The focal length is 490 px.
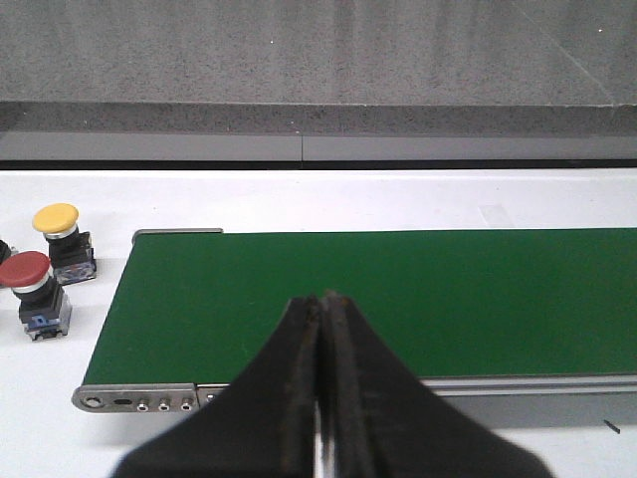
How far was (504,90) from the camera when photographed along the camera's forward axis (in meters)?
0.615

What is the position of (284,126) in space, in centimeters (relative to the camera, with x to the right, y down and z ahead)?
(-4.3, -10.9, 59.4)

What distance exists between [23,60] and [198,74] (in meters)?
0.232

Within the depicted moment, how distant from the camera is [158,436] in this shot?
62mm

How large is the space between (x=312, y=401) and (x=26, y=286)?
389mm

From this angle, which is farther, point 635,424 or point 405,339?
point 635,424

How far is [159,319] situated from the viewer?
1.201 ft

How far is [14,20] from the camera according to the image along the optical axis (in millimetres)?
752

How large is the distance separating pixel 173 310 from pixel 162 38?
48.7 centimetres

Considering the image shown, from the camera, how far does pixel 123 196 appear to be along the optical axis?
58.4 centimetres

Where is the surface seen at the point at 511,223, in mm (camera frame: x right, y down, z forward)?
(222, 8, 569)

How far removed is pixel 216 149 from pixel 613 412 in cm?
49.1

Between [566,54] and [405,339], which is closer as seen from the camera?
[405,339]

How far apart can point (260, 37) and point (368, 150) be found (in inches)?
10.22

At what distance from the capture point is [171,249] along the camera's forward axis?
422 mm

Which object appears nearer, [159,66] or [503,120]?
[503,120]

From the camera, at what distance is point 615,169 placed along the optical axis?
0.657m

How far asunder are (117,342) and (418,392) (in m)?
0.325

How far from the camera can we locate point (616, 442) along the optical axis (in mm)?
373

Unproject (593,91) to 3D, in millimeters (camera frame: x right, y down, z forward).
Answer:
(346, -158, 621)

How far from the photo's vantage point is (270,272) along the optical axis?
40.5 centimetres

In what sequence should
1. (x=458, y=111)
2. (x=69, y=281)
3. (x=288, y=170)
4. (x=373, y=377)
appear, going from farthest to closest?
(x=288, y=170), (x=458, y=111), (x=69, y=281), (x=373, y=377)

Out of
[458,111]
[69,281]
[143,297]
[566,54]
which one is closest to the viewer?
[143,297]
